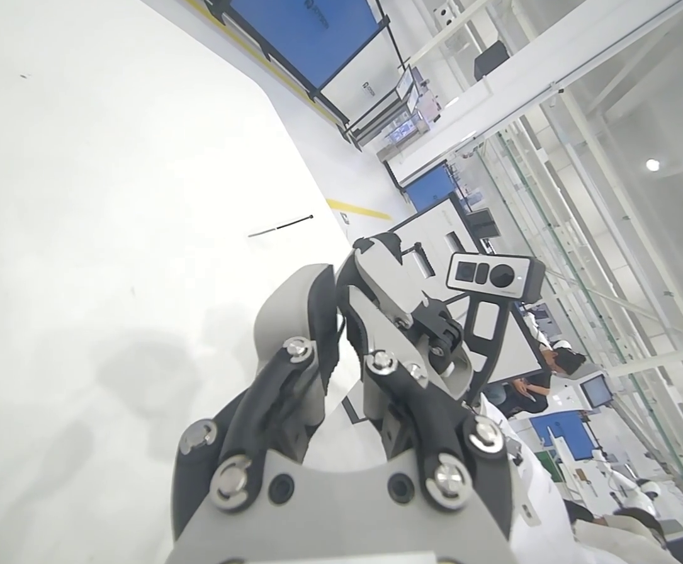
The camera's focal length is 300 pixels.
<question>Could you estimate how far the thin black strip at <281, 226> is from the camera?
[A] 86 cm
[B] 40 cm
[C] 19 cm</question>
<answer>B</answer>
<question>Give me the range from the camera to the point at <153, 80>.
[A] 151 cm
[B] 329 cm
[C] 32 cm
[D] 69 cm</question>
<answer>C</answer>
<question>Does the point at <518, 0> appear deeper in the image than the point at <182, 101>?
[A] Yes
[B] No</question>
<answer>A</answer>
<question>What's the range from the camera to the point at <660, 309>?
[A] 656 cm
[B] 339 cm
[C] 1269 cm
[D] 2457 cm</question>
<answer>B</answer>
